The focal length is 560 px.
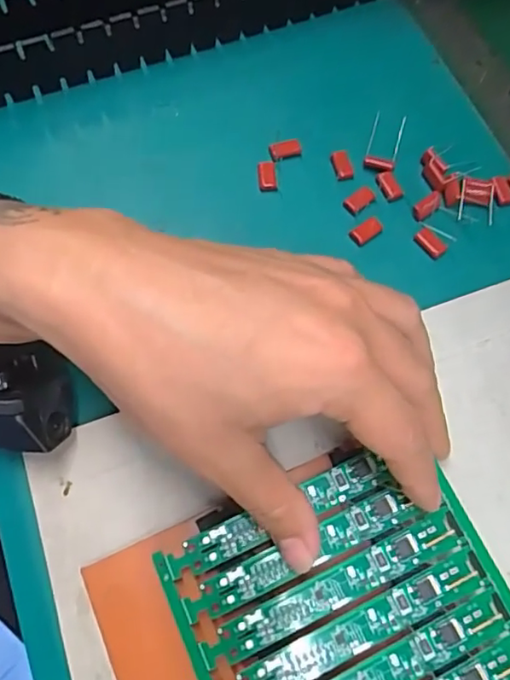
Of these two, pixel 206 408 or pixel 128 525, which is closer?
pixel 206 408

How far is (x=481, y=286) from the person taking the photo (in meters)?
0.280

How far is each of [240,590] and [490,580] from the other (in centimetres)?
9.9

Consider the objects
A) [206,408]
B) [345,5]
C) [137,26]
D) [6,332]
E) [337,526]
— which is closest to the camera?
[206,408]

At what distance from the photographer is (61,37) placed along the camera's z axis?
0.290m

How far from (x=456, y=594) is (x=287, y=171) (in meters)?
0.217

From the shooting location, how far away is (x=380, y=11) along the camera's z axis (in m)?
0.354

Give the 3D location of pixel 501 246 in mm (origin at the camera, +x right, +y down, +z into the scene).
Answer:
(125, -48, 285)

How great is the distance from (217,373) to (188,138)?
192mm

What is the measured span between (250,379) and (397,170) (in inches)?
7.27

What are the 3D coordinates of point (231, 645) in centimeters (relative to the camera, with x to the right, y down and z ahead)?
(-0.9, 11.4, 21.1)

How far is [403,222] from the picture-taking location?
0.966 ft

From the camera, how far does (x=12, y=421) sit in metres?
0.212

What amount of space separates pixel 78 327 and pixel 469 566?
176 mm

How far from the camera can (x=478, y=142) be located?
1.022 ft

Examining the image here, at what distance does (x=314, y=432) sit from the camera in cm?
25.0

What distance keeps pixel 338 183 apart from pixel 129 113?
0.413 ft

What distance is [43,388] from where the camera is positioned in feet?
0.713

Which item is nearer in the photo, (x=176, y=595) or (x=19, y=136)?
(x=176, y=595)

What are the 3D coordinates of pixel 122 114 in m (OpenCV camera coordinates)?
(-0.075, -0.128, 0.318)

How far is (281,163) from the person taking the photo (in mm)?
304

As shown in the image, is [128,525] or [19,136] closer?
[128,525]

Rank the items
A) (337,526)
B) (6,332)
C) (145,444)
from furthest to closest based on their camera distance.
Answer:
(145,444) > (337,526) > (6,332)
